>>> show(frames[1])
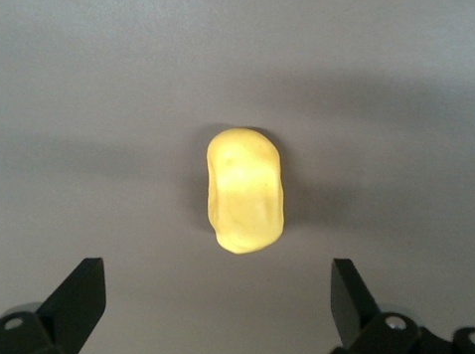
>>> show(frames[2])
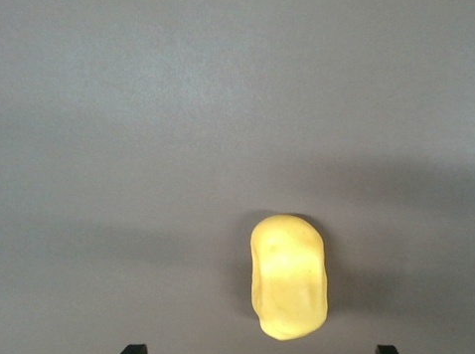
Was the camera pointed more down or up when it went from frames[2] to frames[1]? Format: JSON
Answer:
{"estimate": "down"}
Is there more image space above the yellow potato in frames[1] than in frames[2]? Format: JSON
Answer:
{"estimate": "no"}
